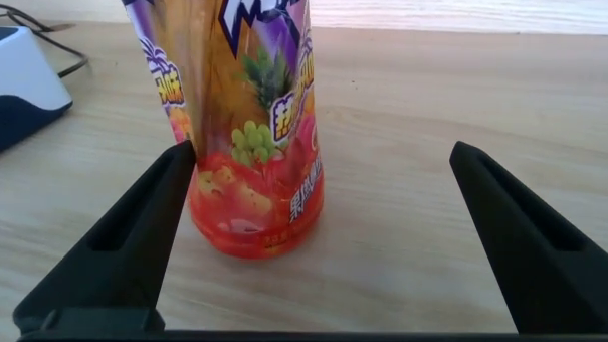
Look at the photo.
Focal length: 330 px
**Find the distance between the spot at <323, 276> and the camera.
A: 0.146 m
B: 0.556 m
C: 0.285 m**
A

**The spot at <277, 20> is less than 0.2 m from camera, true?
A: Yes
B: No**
A

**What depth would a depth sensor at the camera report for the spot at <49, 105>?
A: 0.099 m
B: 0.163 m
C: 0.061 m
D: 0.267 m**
D

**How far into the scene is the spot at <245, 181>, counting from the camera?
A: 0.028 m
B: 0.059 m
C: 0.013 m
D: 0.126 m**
D

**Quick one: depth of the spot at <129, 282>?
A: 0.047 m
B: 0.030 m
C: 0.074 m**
C

